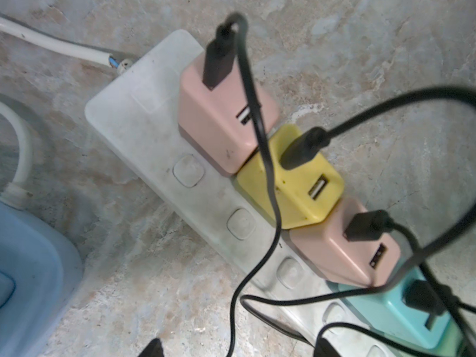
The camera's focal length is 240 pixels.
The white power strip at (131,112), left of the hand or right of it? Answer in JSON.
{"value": "left"}
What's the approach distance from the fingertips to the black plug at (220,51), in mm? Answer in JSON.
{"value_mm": 34}
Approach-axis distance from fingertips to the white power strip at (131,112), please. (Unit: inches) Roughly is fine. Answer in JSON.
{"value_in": 3}
